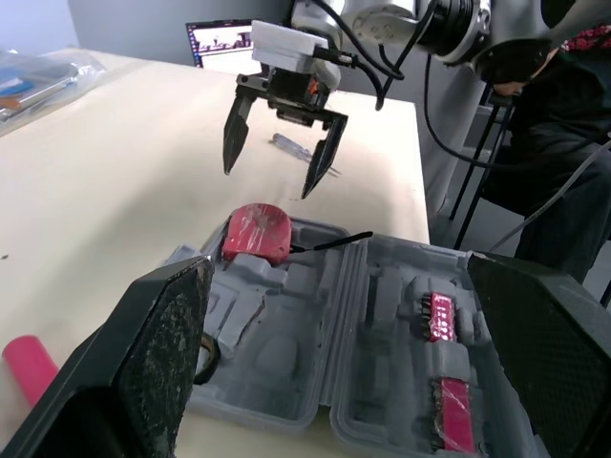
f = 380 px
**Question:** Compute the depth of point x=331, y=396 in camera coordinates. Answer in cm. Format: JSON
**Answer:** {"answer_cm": 22.2}

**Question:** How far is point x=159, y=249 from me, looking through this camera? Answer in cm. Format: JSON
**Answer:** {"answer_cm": 33.5}

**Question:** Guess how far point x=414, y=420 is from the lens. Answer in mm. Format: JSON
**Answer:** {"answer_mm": 226}

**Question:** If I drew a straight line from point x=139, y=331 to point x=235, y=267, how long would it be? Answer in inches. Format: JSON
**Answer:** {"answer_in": 9.9}

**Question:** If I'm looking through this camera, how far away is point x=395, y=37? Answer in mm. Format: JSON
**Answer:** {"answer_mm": 336}

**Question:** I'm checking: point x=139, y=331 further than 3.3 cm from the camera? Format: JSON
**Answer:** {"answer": true}

